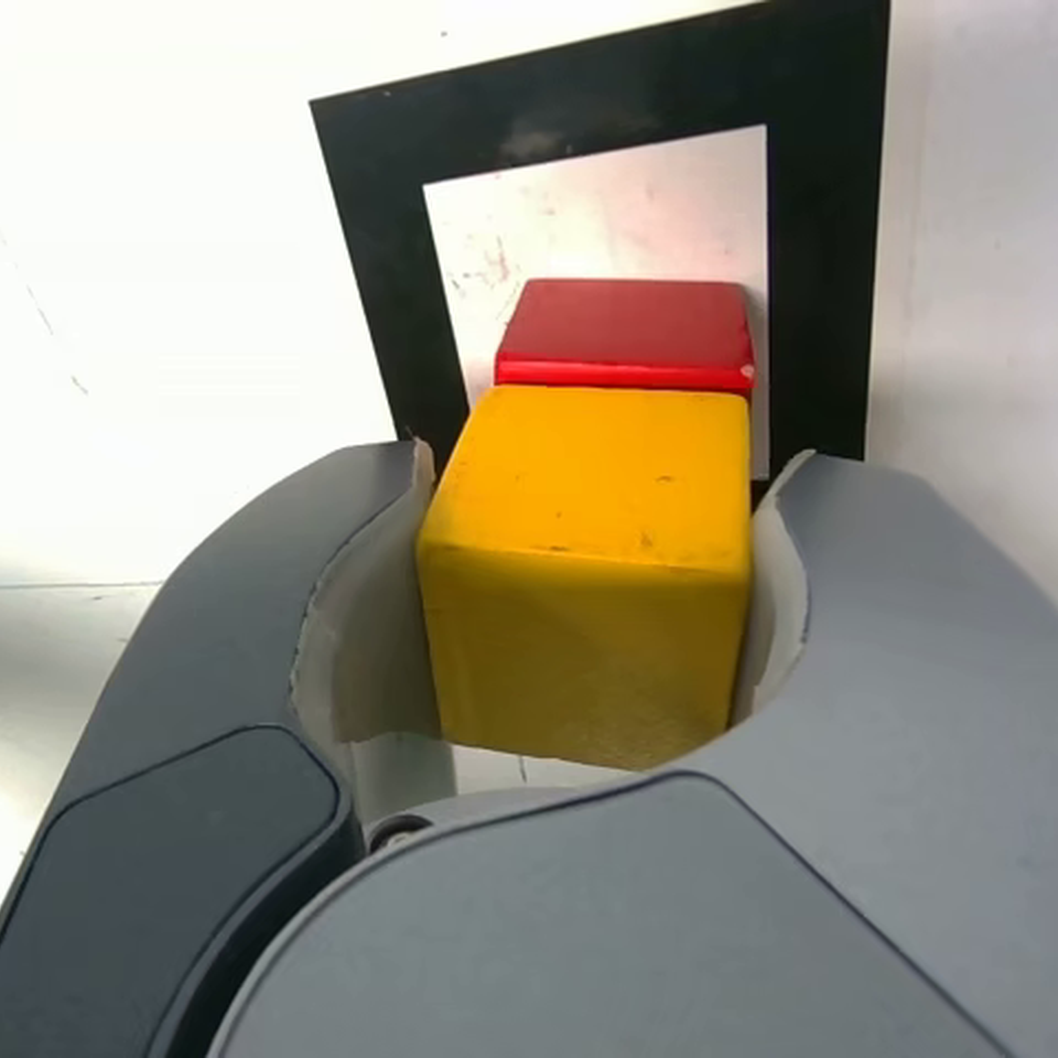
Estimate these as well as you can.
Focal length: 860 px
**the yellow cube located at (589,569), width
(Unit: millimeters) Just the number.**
40

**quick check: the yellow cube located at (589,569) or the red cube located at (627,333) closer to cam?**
yellow cube

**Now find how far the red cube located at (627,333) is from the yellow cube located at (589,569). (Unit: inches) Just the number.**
2.2

